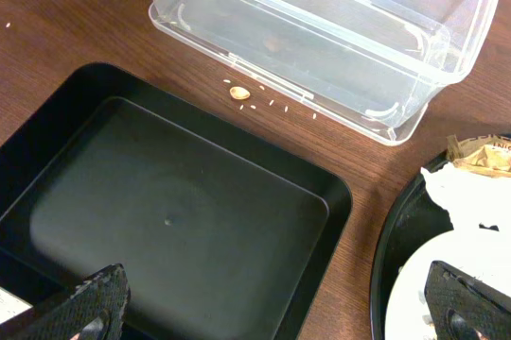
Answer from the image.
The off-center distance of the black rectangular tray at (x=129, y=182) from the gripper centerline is 13.7 cm left.
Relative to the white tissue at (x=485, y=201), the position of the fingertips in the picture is lower.
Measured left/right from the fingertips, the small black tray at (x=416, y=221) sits 12.9 cm right.
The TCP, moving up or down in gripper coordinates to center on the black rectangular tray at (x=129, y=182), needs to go 6.1 cm down.
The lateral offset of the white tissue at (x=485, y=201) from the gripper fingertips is 18.3 cm right.
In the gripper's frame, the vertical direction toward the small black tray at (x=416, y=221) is down.
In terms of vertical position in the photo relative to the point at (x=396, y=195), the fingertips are further down.
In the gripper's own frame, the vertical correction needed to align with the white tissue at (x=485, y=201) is 7.2 cm down.
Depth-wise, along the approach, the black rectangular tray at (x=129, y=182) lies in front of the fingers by 17.5 cm.
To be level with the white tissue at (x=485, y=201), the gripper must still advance 16.1 cm.
